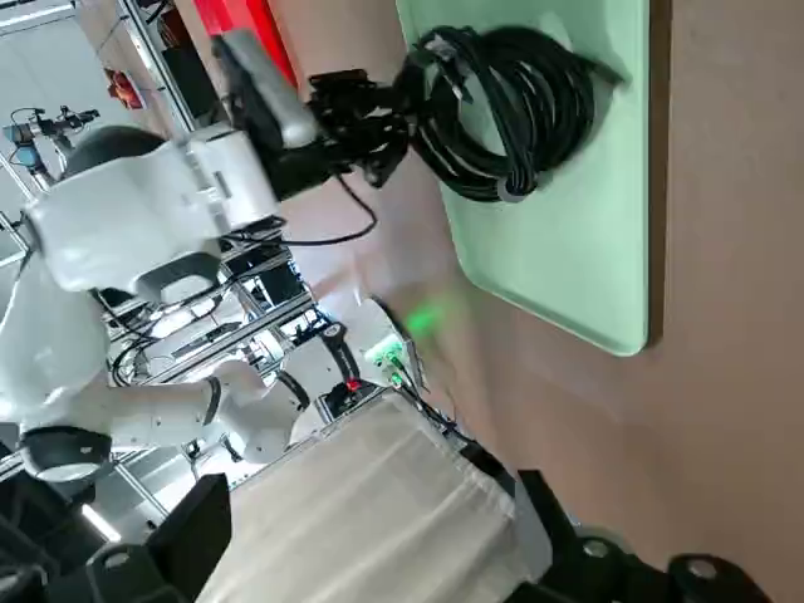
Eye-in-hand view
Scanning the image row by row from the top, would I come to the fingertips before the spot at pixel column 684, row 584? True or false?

true

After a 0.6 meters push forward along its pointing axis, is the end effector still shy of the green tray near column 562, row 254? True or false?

false

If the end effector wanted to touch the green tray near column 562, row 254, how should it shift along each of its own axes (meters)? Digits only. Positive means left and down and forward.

[-0.16, -0.07, 0.33]

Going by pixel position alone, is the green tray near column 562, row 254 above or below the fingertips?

above

